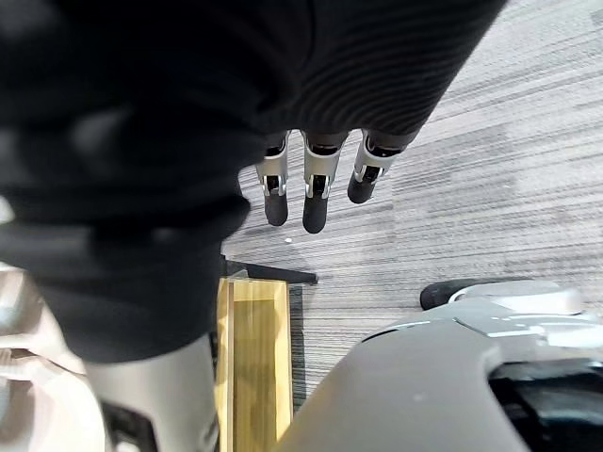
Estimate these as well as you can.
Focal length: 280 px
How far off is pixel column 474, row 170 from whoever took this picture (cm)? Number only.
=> 51.3
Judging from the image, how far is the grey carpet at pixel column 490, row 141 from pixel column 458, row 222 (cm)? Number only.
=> 15.4
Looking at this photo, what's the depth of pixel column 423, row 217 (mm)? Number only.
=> 547
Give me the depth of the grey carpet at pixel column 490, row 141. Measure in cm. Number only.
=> 50.6
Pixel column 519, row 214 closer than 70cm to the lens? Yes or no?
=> yes
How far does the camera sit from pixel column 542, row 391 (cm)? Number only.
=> 10.0
